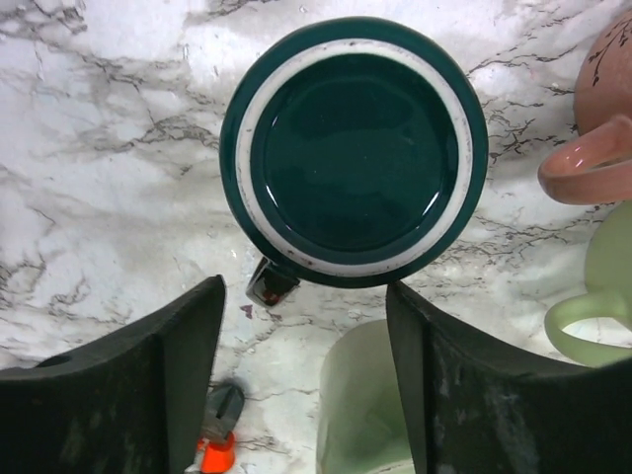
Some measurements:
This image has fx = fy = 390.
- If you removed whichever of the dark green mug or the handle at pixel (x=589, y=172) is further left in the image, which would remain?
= the handle
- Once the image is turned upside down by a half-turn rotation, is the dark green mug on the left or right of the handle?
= right
